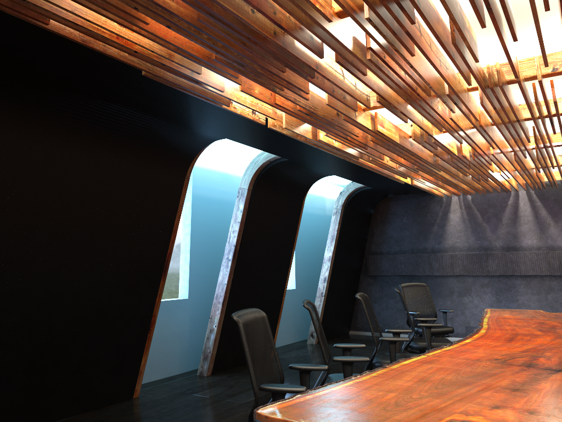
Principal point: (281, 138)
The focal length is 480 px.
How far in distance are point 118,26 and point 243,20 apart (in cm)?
81

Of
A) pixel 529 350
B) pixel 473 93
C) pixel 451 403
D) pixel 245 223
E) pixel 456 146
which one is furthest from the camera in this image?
pixel 245 223

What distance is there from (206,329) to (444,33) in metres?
6.32

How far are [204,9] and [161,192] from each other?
3.51 metres

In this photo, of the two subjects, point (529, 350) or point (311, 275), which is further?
point (311, 275)

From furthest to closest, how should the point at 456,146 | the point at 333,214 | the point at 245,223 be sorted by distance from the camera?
the point at 333,214, the point at 245,223, the point at 456,146

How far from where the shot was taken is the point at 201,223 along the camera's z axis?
800 cm

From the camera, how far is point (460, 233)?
10.2m

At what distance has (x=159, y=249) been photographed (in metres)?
5.87

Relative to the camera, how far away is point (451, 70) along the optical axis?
3966 mm

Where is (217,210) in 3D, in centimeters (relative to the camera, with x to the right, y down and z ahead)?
(-112, 125, 840)

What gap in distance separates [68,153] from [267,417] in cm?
334

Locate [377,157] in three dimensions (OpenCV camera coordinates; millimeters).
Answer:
(1297, 258, 6444)

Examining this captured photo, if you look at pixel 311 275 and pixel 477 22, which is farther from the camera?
pixel 311 275

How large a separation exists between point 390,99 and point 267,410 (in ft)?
8.92

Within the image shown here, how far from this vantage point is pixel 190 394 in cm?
596

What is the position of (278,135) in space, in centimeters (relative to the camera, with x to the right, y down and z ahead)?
(-3, -4, 575)

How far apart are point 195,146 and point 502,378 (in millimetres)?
4031

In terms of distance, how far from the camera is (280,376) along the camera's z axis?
11.5 ft

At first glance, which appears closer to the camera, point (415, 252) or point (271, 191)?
point (271, 191)

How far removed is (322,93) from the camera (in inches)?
232

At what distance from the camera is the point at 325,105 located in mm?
4727

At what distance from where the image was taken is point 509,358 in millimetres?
3710
